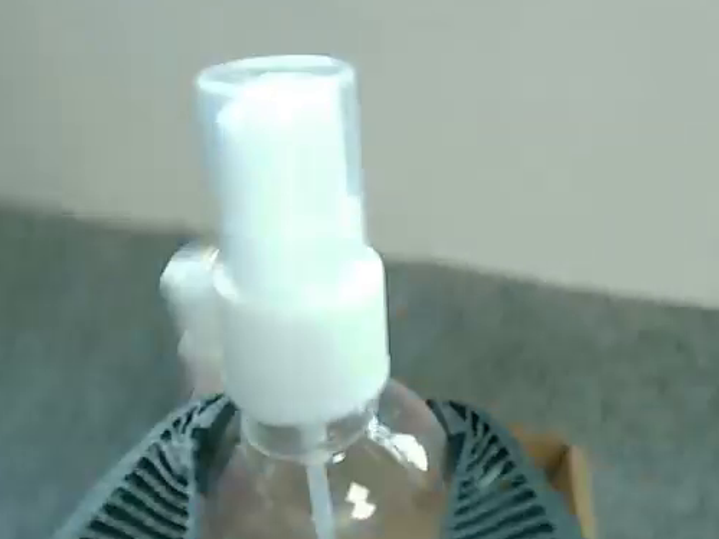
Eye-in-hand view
Depth of the surface at column 559, row 337 from the viewer, in centimetres?
=> ~35.9 centimetres
How far is the surface at column 127, row 355 from where the picture was taken, in centimetres?
=> ~35.6 centimetres
For the log: distance between the surface at column 490, row 523 and the surface at column 127, row 355, in centimetres?
=> ~30.2 centimetres
How far is the surface at column 32, row 346 beyond the surface at column 490, row 523 as seen from the camera, in centimetres?
=> ~27.0 centimetres
How far does the camera sit from the surface at column 466, row 74, in centimetres?
=> ~33.2 centimetres
